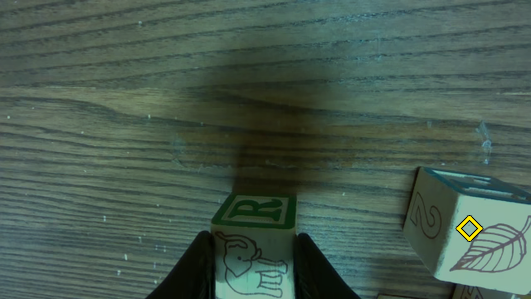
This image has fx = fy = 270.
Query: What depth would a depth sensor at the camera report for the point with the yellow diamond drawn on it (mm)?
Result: Maybe 82 millimeters.
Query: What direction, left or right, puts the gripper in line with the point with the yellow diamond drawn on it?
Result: right
